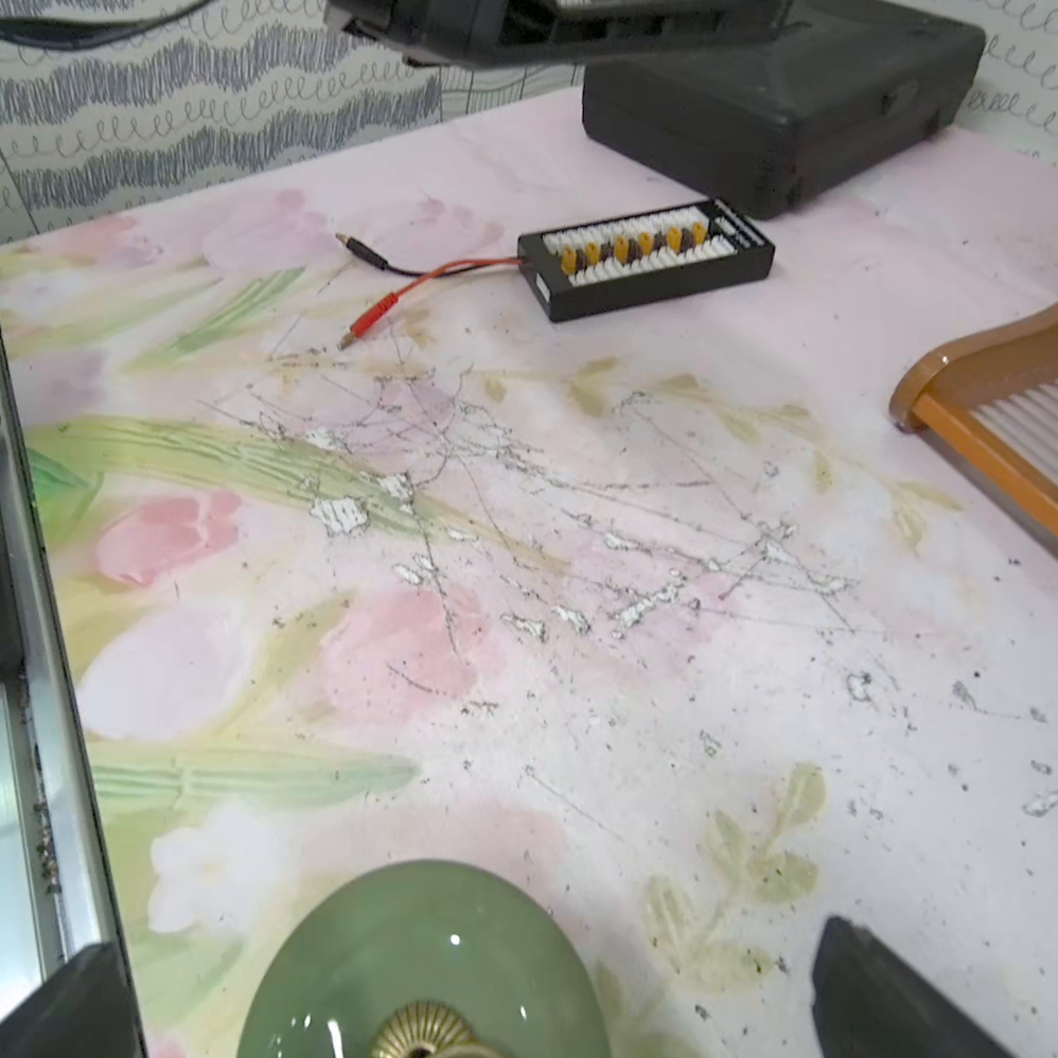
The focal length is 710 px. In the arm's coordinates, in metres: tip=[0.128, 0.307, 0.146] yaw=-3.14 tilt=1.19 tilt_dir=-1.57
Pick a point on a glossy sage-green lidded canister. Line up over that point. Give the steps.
Glossy sage-green lidded canister: pixel (423, 1039)
Going straight down, the gripper lands at: (471, 1047)
Gap right in the picture ≈ -0.008 m
Gap up in the picture ≈ 0.001 m
Picture right, in the arm's axes = (cos(yaw), sin(yaw)) = (cos(-3.14), sin(-3.14)) = (-1.000, -0.002)
Picture up, in the arm's axes = (-sin(yaw), cos(yaw)) = (0.002, -1.000)
Move = gap right * picture right + gap up * picture up = -0.008 * (-1.000, -0.002) + 0.001 * (0.002, -1.000) = (0.008, -0.001) m
New position = tip + move = (0.128, 0.307) + (0.008, -0.001) = (0.136, 0.306) m
Distance to move = sqrt(0.008^2 + (-0.001)^2) = 0.008 m
Already lined up (within 0.02 m)? 0.008 < 0.02, so yes
